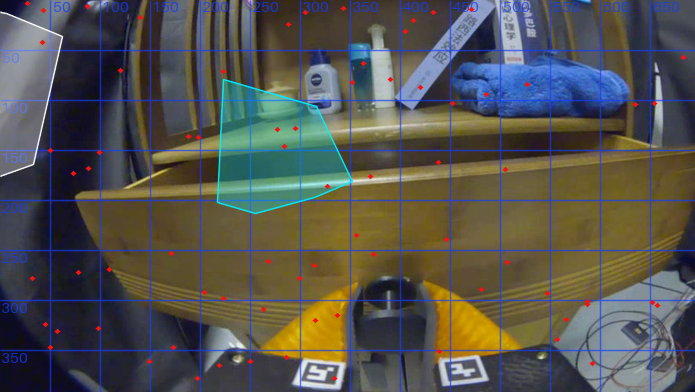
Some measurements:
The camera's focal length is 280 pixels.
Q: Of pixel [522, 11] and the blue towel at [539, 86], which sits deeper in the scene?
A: pixel [522, 11]
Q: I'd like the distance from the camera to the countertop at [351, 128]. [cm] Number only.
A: 23.8
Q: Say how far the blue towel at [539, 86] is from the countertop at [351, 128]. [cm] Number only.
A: 17.6
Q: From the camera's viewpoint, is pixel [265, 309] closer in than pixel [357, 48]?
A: yes
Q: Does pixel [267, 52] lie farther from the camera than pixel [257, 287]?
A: yes
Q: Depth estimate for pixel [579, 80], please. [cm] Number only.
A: 17.0
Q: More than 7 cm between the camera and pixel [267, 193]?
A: yes
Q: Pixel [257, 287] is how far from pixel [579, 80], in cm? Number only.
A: 32.5
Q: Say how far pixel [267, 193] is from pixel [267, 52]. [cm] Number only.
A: 53.5
